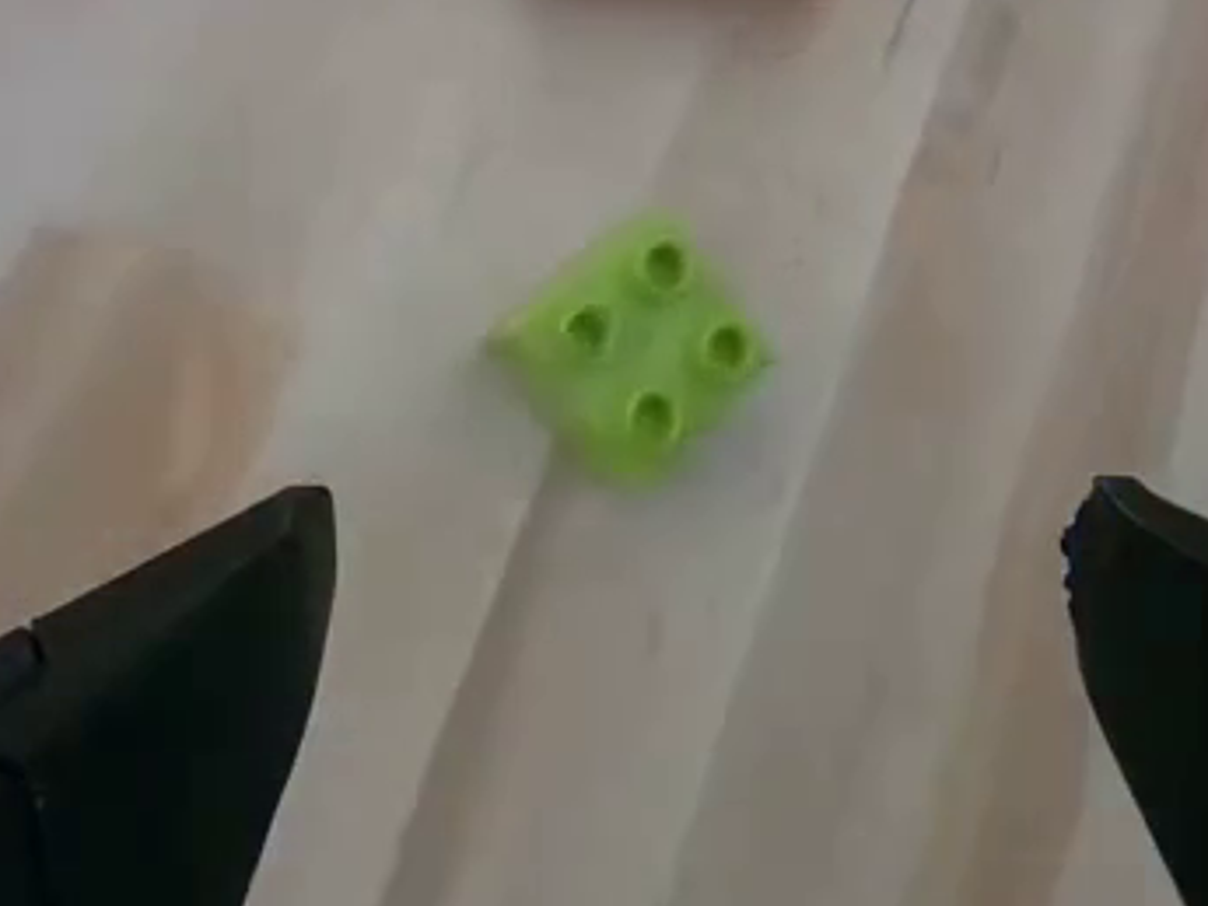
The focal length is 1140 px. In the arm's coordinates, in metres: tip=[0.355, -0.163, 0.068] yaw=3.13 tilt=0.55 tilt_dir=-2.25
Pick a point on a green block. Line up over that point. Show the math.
Green block: pixel (635, 351)
Where the gripper would land: (486, 480)
Offset right in the picture ≈ 0.017 m
Offset up in the picture ≈ 0.020 m
Picture right, in the arm's axes = (cos(yaw), sin(yaw)) = (cos(3.13), sin(3.13)) = (-1.000, 0.012)
Picture up, in the arm's axes = (-sin(yaw), cos(yaw)) = (-0.012, -1.000)
Move = offset right * picture right + offset up * picture up = 0.017 * (-1.000, 0.012) + 0.020 * (-0.012, -1.000) = (-0.017, -0.020) m
New position = tip + move = (0.355, -0.163) + (-0.017, -0.020) = (0.338, -0.183) m
Distance to move = sqrt((-0.017)^2 + (-0.020)^2) = 0.026 m
Lined up before moving (within 0.02 m)? 0.026 >= 0.02, so no
